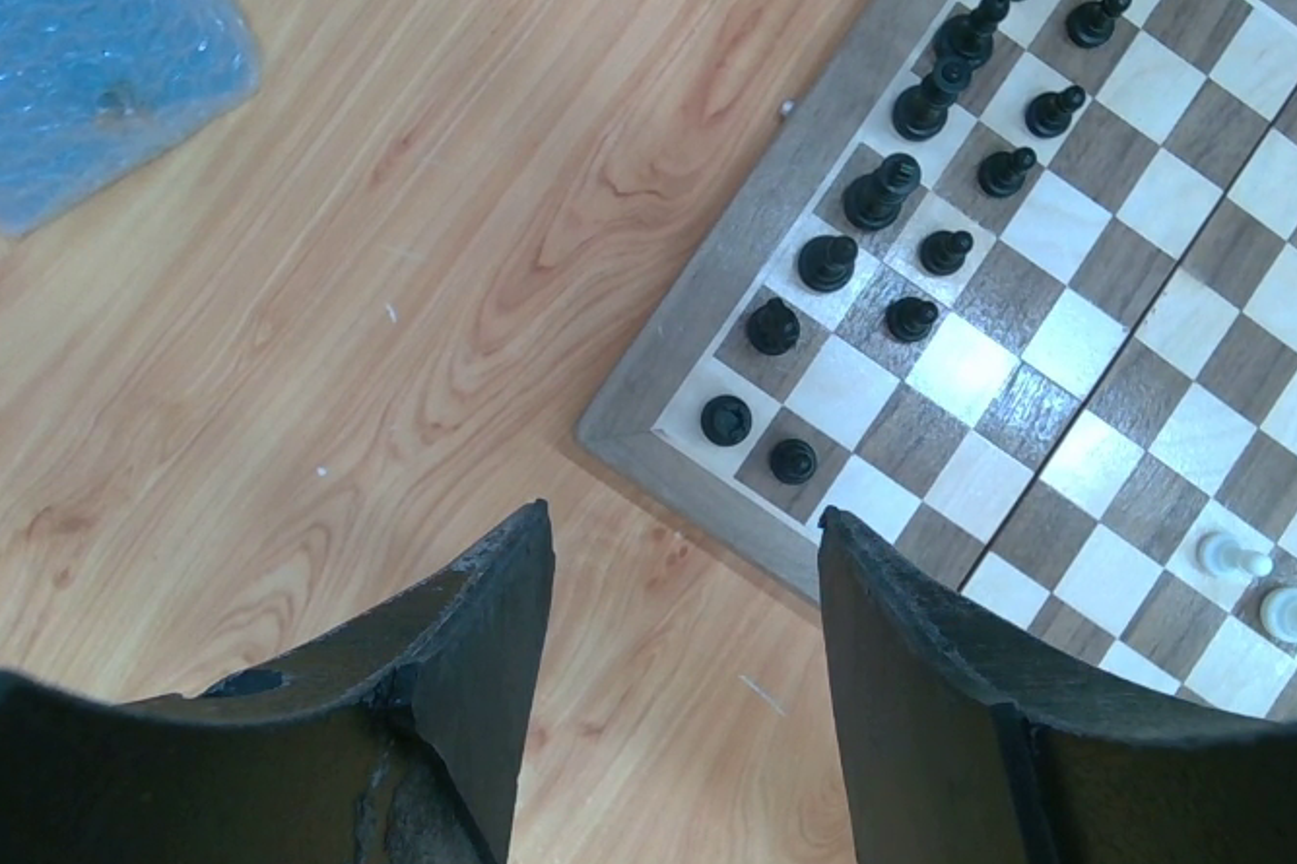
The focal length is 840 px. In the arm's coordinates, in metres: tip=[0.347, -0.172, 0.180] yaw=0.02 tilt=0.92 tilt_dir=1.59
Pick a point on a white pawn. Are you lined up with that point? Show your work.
White pawn: pixel (1230, 560)
Where the gripper would land if lowered straight down: (684, 491)
Gap right in the image ≈ 0.191 m
Gap up in the image ≈ -0.022 m
Image right, in the arm's axes = (cos(yaw), sin(yaw)) = (cos(0.02), sin(0.02)) = (1.000, 0.020)
Image up, in the arm's axes = (-sin(yaw), cos(yaw)) = (-0.020, 1.000)
Move = gap right × image right + gap up × image up = 0.191 × (1.000, 0.020) + (-0.022) × (-0.020, 1.000) = (0.191, -0.018) m
Target = tip + move = (0.347, -0.172) + (0.191, -0.018) = (0.538, -0.190) m
Length of the move = √(0.191² + (-0.018)²) = 0.192 m
Lined up (within 0.02 m)? 0.192 ≥ 0.02, so no
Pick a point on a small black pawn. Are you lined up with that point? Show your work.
Small black pawn: pixel (1092, 22)
Where the gripper would land if lowered straight down: (684, 491)
Gap right in the image ≈ 0.140 m
Gap up in the image ≈ 0.165 m
Image right, in the arm's axes = (cos(yaw), sin(yaw)) = (cos(0.02), sin(0.02)) = (1.000, 0.020)
Image up, in the arm's axes = (-sin(yaw), cos(yaw)) = (-0.020, 1.000)
Move = gap right × image right + gap up × image up = 0.140 × (1.000, 0.020) + 0.165 × (-0.020, 1.000) = (0.137, 0.168) m
Target = tip + move = (0.347, -0.172) + (0.137, 0.168) = (0.484, -0.004) m
Length of the move = √(0.137² + 0.168²) = 0.217 m
Lined up (within 0.02 m)? 0.217 ≥ 0.02, so no
